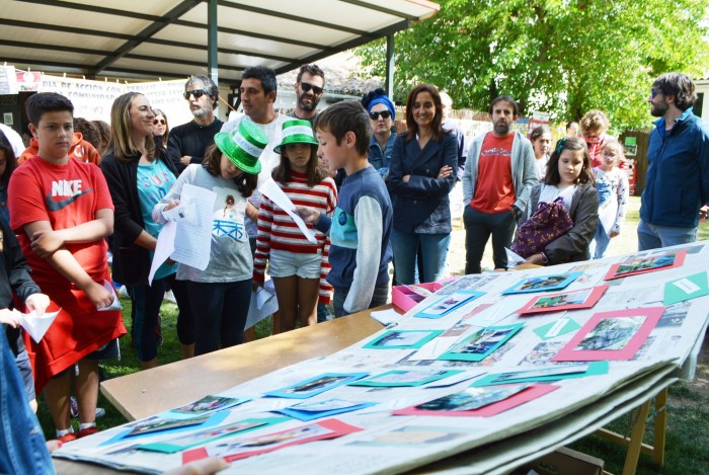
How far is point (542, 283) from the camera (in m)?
1.938
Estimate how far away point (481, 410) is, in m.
0.850
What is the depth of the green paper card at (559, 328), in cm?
142.8
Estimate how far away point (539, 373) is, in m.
1.019
